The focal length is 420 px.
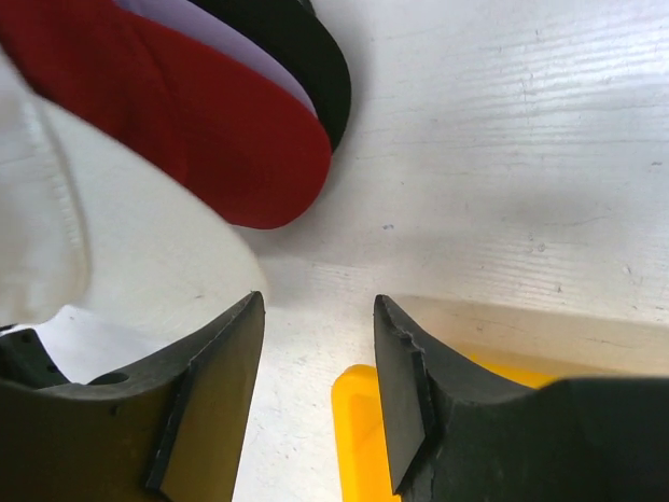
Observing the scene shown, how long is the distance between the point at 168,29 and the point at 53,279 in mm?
94

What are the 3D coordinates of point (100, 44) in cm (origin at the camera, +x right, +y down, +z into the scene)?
(-7.0, -6.2, 12.6)

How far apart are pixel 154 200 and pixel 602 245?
19.3cm

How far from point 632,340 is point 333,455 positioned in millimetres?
227

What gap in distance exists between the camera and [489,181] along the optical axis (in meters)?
0.21

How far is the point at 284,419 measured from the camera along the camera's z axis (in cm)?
34.8

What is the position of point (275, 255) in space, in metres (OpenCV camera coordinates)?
(-0.043, 0.004, 0.305)

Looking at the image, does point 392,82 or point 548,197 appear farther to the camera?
point 392,82

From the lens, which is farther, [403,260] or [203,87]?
[403,260]

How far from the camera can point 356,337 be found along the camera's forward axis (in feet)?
0.94

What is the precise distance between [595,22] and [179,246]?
0.19 meters

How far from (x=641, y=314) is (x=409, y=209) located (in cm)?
12.2

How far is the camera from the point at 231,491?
0.349 feet

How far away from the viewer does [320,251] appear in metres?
0.28

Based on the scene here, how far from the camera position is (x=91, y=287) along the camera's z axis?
0.528 ft

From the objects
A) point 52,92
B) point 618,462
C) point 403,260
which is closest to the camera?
point 618,462

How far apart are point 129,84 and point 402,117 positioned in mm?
139

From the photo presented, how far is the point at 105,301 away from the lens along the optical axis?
0.559 ft

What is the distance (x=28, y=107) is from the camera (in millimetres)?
114

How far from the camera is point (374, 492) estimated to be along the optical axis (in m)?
0.25

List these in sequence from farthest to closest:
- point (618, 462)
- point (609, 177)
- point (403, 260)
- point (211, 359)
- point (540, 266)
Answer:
point (403, 260) > point (540, 266) > point (609, 177) > point (211, 359) > point (618, 462)

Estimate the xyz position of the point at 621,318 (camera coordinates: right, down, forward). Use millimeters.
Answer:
(136, 32, 197)

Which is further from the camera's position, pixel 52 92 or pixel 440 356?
pixel 52 92
